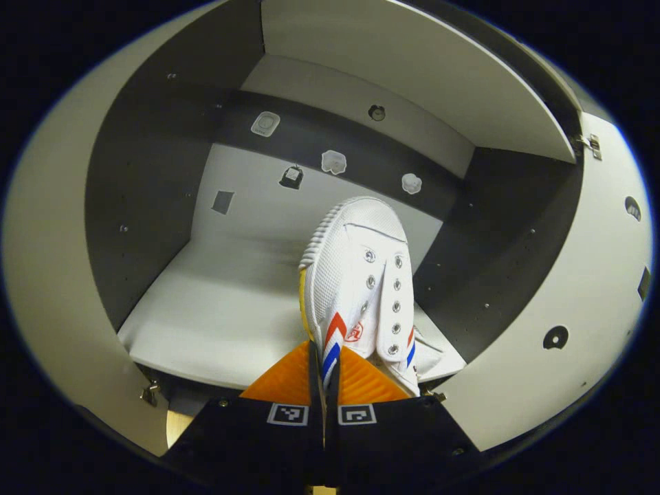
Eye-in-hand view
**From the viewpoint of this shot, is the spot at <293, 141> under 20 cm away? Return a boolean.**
false

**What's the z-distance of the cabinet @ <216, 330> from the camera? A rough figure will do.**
20 cm

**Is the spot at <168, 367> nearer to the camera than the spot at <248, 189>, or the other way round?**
the spot at <168, 367>

